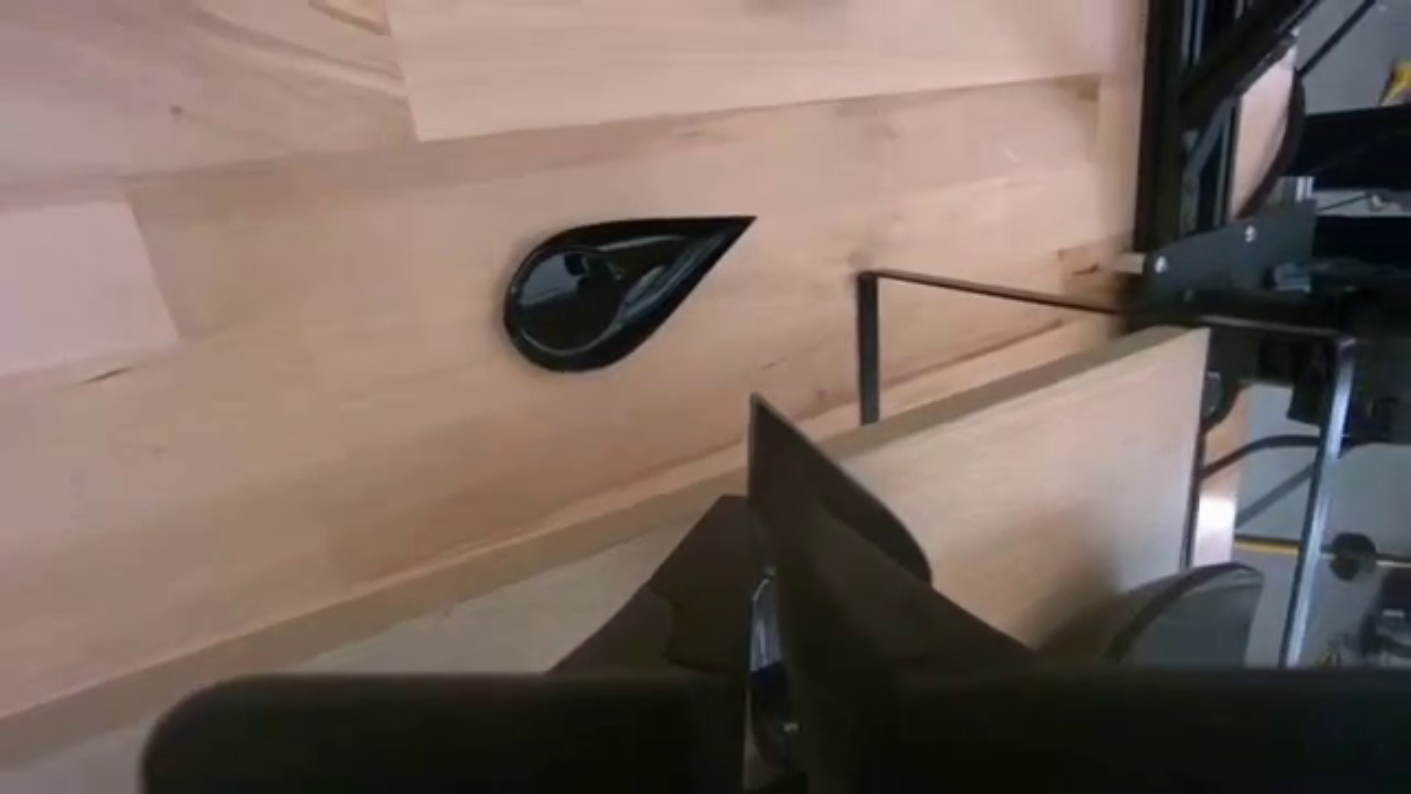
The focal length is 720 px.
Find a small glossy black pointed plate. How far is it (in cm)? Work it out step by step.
Pixel: (605, 279)
Endpoints: (579, 227), (668, 316)
Apparent span = √((668 - 579)² + (316 - 227)²) = 126 px
True span ≈ 4.6 cm
Distance from the camera = focal length · true span / apparent span = 720 · 4.6 / 126 = 26.3 cm
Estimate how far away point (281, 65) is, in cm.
20.4
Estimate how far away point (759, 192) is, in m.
0.295
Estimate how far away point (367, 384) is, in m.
0.234
